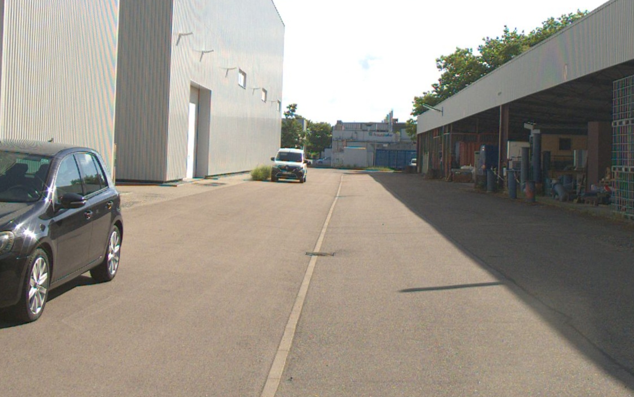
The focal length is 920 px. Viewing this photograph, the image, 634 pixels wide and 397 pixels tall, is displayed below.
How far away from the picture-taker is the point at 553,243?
16.6m

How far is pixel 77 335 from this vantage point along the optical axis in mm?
7619

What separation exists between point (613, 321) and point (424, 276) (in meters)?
3.66

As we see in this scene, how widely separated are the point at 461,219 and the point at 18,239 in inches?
635

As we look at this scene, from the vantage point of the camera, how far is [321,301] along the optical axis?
405 inches

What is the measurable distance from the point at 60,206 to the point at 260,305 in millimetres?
2452

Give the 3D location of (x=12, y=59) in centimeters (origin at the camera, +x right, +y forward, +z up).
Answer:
(-649, 1914, 280)

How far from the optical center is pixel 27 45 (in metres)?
20.0

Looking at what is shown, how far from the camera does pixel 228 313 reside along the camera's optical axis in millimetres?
9177

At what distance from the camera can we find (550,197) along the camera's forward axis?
32017 millimetres

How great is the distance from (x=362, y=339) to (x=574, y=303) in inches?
113

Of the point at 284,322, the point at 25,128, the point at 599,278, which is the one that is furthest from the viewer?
the point at 25,128

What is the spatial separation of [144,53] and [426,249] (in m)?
23.4

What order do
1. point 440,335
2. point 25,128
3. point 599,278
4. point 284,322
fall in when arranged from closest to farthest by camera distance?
1. point 440,335
2. point 284,322
3. point 599,278
4. point 25,128

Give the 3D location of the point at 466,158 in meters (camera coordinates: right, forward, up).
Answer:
(10.24, 63.33, 2.62)

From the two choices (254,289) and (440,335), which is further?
(254,289)

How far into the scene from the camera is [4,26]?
733 inches

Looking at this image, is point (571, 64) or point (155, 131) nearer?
point (571, 64)

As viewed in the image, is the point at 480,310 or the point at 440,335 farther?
the point at 480,310

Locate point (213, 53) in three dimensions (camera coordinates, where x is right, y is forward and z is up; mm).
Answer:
(-5387, 47063, 7143)

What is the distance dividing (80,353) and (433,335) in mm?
3076

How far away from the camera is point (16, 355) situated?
22.1ft

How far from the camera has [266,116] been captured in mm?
78660
